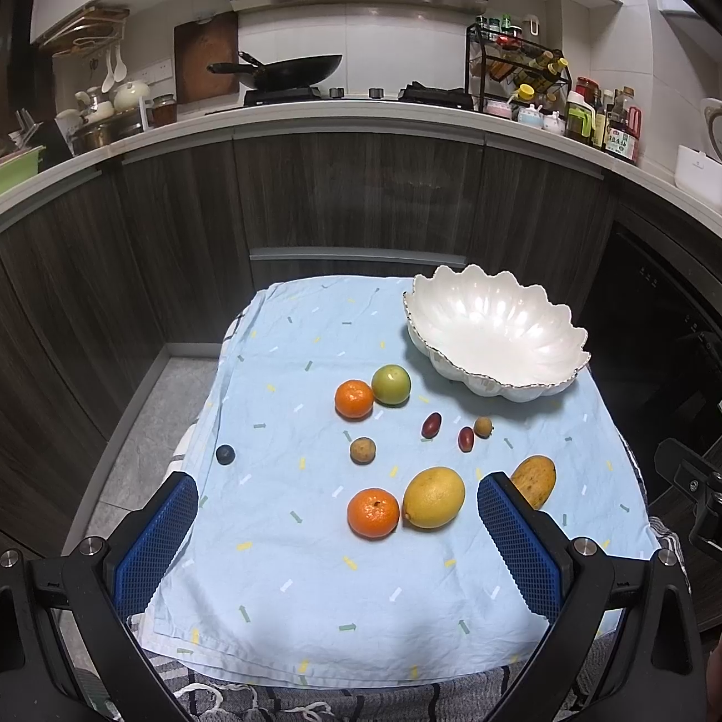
The actual distance between the lemon seen at column 434, row 496 and the green fruit seen at column 390, row 385 is close to 0.15 m.
The width across the green fruit works out to 0.05 m.
Between the green fruit and the lemon, the one that comes first in depth is the lemon.
